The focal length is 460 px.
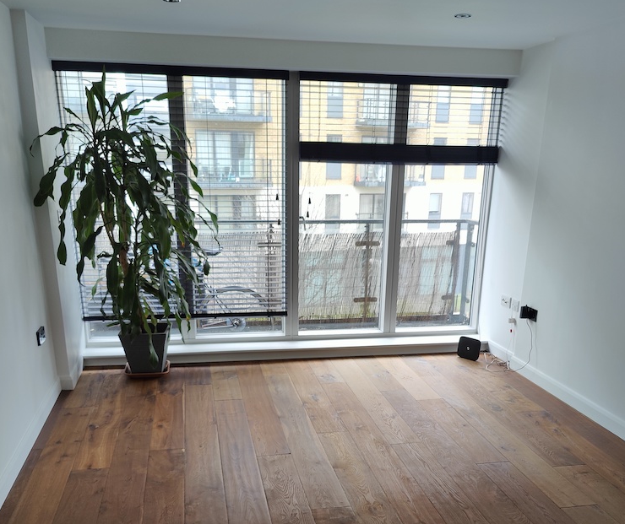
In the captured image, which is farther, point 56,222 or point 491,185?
point 491,185

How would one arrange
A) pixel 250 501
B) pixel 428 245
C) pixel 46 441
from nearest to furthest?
pixel 250 501 < pixel 46 441 < pixel 428 245

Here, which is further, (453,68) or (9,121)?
(453,68)

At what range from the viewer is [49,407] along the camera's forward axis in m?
2.77

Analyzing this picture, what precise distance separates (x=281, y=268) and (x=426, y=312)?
1.32m

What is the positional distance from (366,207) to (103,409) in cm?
231

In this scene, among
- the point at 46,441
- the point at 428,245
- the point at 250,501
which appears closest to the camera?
the point at 250,501

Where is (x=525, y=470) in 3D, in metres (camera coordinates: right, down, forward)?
(1.08, 1.05, 2.31)

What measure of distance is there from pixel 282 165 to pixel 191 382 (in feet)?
5.51

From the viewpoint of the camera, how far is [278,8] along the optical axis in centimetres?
243

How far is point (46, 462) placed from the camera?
2.32 m

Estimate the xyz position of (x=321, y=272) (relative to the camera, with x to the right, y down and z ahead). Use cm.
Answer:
(7, 9, 367)

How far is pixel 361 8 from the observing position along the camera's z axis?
2373 millimetres

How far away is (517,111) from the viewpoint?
335 centimetres

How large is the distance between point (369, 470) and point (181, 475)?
3.03ft

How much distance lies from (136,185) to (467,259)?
264 cm

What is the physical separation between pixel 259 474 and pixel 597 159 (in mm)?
2596

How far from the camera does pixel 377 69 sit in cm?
320

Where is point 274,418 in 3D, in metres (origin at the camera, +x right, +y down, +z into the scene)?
(-0.23, 0.94, 2.76)

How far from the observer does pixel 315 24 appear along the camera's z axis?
269 centimetres

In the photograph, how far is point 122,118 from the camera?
263cm

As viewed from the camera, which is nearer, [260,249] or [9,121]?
[9,121]

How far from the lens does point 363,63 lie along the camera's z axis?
3179mm
